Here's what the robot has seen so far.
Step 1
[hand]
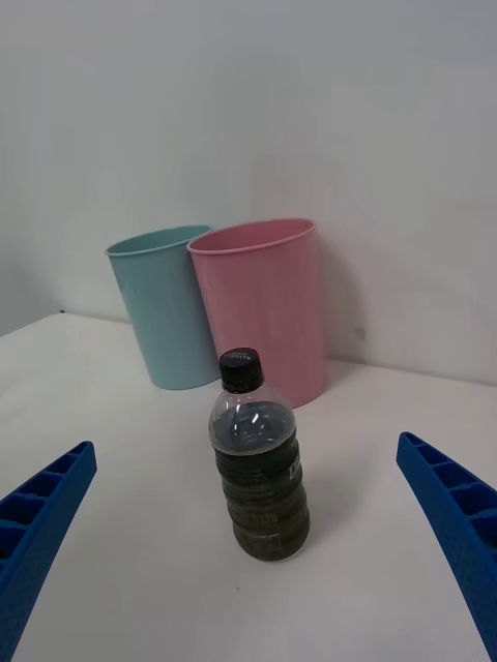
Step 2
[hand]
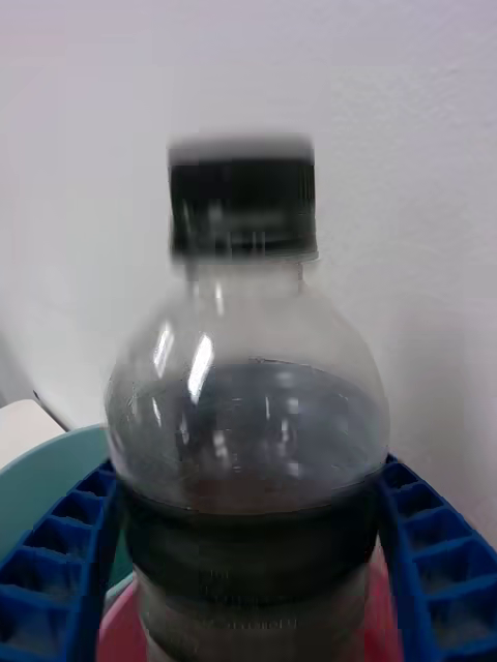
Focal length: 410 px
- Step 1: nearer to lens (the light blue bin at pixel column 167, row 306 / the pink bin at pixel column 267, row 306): pink bin
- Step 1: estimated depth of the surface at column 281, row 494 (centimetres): 31.4
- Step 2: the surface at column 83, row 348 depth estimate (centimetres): 44.2
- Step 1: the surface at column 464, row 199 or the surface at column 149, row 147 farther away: surface at column 149, row 147
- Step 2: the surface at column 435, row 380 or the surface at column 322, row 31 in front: surface at column 322, row 31
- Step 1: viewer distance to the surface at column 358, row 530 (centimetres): 35.4
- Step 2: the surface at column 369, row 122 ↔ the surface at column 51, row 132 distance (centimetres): 26.1
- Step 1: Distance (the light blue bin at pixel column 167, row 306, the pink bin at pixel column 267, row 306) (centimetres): 16.3
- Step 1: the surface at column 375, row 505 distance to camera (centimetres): 37.4
